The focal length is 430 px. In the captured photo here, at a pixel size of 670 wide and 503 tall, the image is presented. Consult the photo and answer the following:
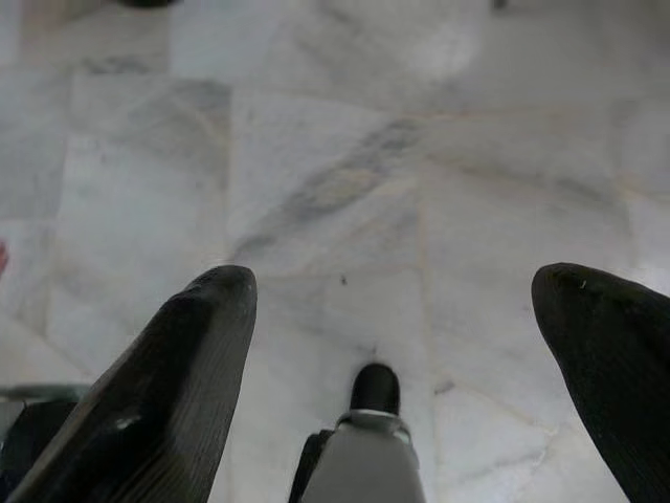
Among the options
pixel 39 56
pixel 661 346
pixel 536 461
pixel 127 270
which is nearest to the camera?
pixel 661 346

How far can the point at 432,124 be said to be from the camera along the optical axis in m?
0.688

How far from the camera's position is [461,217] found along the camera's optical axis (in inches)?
25.98

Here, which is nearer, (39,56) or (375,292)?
(375,292)

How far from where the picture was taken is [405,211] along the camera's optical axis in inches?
26.49

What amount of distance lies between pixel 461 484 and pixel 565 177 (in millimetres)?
486

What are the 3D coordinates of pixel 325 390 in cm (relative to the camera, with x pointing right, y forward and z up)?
(-1.5, 64.8, -22.3)

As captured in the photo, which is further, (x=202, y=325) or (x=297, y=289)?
(x=297, y=289)

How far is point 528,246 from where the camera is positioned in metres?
0.642

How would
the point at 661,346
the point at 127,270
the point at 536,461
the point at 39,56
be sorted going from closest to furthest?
the point at 661,346, the point at 536,461, the point at 127,270, the point at 39,56

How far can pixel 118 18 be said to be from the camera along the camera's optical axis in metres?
0.861

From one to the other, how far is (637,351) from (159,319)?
0.075 metres

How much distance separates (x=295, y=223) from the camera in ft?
2.290

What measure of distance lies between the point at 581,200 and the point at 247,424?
2.039 ft

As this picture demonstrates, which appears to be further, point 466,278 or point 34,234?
point 34,234

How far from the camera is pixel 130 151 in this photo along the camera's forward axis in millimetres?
808

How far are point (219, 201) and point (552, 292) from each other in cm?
68.8

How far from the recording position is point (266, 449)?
64.7 cm

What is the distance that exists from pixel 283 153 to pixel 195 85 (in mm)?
248

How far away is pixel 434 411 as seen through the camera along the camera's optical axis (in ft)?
2.038

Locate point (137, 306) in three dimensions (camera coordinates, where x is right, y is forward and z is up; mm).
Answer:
(-336, 720, -106)

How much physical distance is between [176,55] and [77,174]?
11.87 inches

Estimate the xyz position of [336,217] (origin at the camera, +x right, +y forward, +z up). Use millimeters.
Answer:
(3, 689, 44)
